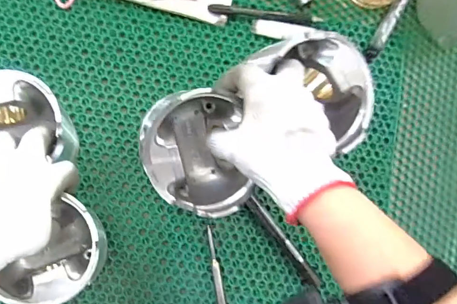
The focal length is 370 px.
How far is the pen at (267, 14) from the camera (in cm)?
47.8
